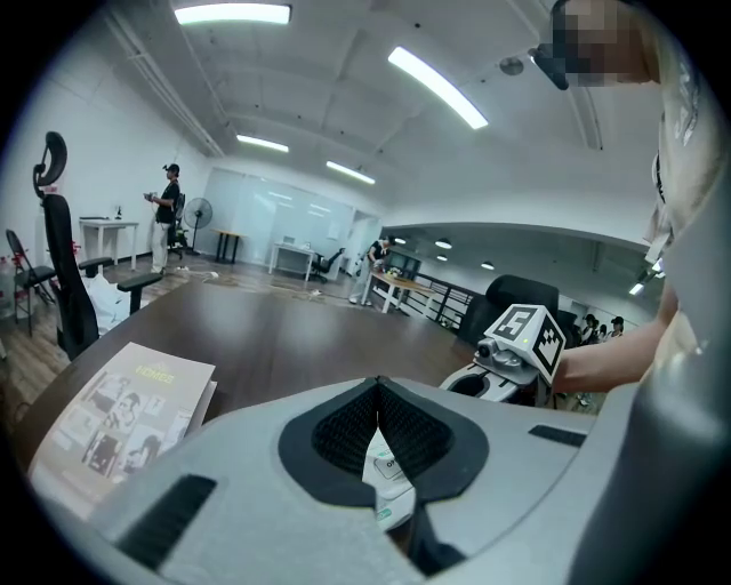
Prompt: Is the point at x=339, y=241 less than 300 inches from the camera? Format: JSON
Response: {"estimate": true}

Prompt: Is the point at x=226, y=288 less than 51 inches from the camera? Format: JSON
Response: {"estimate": true}

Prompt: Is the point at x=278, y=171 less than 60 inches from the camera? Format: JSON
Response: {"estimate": false}

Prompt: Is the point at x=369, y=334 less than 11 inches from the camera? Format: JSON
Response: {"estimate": false}

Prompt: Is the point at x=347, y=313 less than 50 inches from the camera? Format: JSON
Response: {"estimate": true}

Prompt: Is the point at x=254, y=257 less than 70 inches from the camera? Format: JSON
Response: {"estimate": false}

